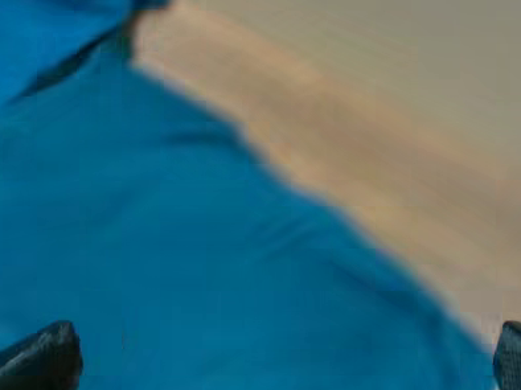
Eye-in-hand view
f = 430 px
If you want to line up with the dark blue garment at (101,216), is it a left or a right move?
left
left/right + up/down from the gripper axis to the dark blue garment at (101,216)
5.9 inches to the left; 3.7 inches down
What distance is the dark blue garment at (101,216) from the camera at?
13.2 inches
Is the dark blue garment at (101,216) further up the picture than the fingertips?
yes
